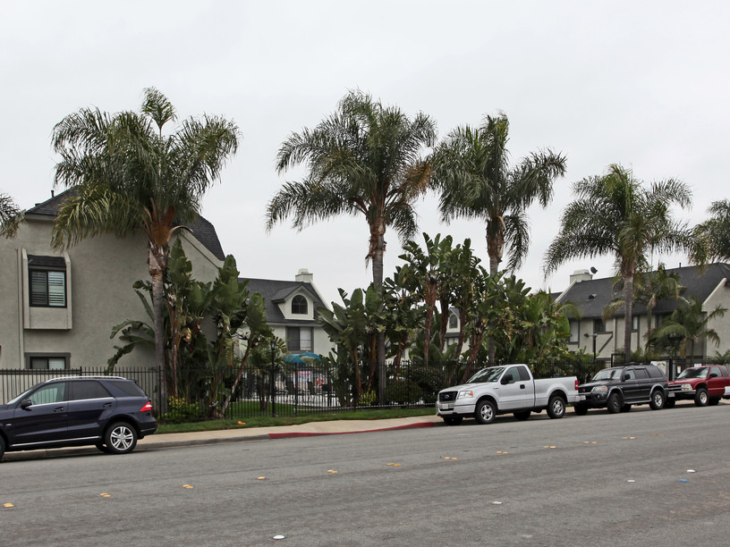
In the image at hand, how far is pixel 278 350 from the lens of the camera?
2477 cm

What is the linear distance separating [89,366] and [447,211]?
44.7 feet

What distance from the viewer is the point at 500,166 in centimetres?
2936

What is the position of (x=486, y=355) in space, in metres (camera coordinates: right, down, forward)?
(5.06, 3.42, 31.40)

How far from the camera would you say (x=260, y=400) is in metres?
24.4

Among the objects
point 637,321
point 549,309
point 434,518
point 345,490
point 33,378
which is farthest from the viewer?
point 637,321

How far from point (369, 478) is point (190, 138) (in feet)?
46.1

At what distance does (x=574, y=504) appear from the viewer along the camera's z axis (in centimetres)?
913

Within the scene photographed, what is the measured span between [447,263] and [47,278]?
44.3 ft

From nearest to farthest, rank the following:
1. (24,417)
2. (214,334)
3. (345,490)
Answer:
(345,490)
(24,417)
(214,334)

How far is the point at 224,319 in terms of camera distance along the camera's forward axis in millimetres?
23396

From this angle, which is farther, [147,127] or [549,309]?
[549,309]

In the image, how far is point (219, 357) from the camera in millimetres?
23327

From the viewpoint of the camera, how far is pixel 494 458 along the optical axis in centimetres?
1320

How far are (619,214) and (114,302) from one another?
2183cm

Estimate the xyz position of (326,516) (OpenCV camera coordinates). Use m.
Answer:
(-0.43, 2.75, 8.46)

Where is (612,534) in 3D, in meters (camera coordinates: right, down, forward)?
(2.52, 2.66, 7.68)

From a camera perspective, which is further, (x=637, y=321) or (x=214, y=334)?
(x=637, y=321)

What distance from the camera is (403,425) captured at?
2186 cm

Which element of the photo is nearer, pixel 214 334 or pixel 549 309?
pixel 214 334

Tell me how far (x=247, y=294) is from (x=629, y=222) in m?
17.3

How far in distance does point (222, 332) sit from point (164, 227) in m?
3.85

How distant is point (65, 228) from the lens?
20277 mm
